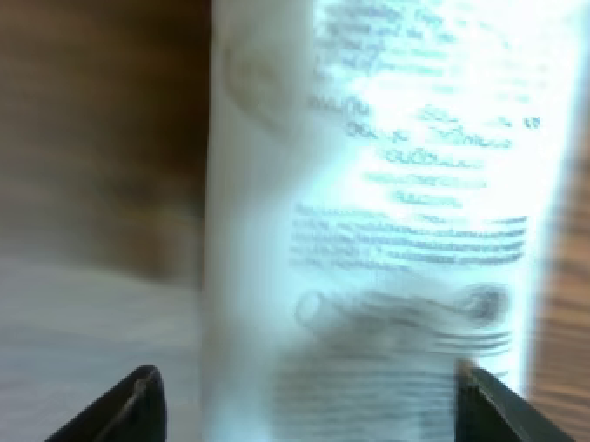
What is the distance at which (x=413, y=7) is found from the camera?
8.6cm

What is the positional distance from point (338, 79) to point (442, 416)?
61mm

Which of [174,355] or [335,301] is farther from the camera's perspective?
[174,355]

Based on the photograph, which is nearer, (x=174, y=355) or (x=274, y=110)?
(x=274, y=110)

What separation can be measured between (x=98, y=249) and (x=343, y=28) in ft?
0.206

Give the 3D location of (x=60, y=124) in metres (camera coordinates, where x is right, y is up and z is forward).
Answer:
(-0.042, 0.017, 0.100)

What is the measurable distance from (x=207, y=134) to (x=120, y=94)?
0.017m

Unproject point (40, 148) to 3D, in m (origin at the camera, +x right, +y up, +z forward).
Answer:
(-0.045, 0.013, 0.101)

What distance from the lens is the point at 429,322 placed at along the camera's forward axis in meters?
0.097

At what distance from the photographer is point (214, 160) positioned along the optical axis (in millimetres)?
99

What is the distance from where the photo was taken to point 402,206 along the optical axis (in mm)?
93

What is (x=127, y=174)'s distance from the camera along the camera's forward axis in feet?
0.349

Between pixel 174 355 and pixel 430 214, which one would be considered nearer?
pixel 430 214

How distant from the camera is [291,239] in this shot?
9.3 centimetres

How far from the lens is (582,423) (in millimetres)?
157

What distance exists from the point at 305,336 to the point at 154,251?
3.7cm

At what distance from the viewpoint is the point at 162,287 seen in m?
0.116

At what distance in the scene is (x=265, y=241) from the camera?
94mm

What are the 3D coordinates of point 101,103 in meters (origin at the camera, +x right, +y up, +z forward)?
(-0.034, 0.021, 0.101)
